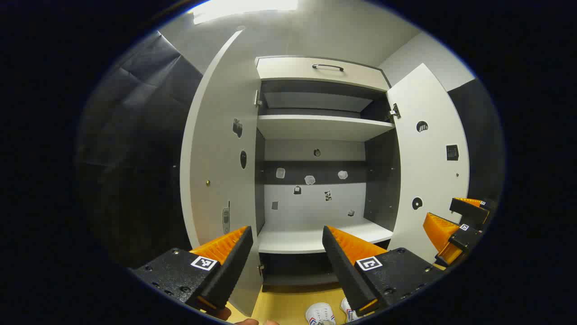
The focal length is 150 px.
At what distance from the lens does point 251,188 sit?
0.348 m

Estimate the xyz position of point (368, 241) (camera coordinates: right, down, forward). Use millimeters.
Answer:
(240, 261, 324)

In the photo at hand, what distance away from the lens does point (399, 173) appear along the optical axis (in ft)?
1.187

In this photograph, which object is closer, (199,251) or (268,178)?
(199,251)

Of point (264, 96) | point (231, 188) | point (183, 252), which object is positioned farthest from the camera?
point (264, 96)

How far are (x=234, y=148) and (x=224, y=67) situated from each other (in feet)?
0.504

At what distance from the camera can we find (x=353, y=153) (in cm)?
54.0

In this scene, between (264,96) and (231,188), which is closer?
(231,188)

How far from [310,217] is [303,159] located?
0.852 ft

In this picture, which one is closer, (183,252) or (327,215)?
(183,252)

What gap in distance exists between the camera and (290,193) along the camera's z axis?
0.529m

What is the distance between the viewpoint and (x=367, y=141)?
0.547m

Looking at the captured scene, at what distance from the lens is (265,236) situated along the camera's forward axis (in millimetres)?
426

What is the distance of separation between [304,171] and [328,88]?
35.8 cm

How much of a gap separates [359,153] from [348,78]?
335 mm

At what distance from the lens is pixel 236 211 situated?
0.240 meters

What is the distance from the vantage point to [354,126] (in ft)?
1.306

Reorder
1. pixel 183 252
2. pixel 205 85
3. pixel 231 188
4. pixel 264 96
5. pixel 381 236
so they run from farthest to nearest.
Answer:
pixel 264 96 > pixel 381 236 > pixel 231 188 > pixel 205 85 > pixel 183 252

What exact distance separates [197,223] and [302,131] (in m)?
0.406

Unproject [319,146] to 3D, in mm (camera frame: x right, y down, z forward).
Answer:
(120, -77, 538)

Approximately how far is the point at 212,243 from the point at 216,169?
0.349 feet

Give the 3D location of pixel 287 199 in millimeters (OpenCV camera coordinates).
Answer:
(-4, 149, 528)

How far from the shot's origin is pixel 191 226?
0.362ft
